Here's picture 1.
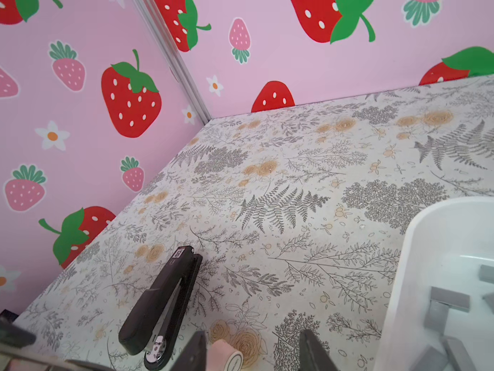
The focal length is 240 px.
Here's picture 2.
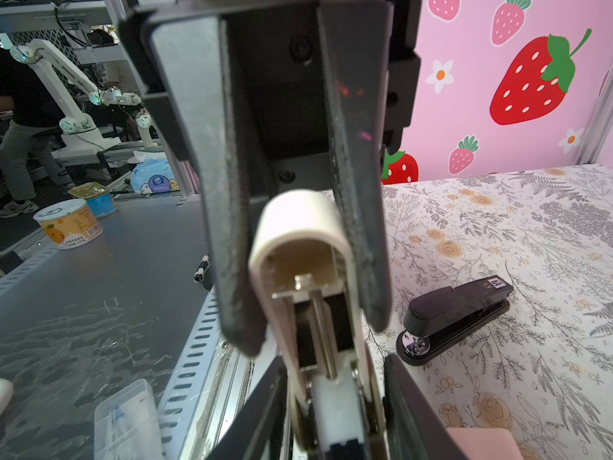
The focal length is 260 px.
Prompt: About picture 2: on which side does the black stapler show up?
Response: right

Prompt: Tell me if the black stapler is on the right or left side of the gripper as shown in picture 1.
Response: left

